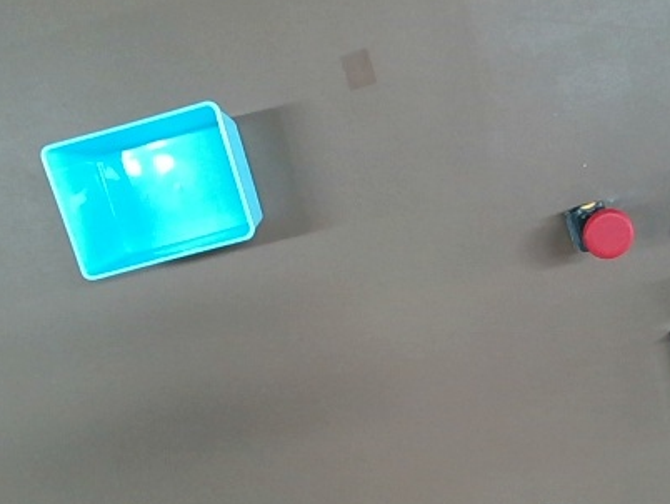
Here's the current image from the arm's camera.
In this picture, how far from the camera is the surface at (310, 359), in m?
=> ~0.595 m
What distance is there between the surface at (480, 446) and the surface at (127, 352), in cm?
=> ~34.0 cm
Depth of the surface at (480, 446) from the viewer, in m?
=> ~0.592 m
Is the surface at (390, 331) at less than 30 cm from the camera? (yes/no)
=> no
